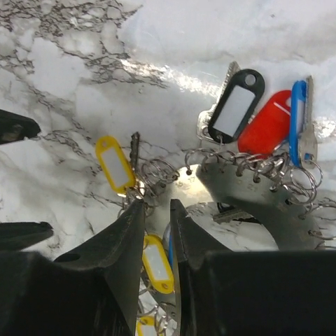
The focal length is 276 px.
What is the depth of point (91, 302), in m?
0.053
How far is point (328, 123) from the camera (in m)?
0.161
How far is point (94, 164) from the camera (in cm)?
22.7
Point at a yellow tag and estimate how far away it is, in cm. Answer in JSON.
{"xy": [158, 262], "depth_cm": 21.2}
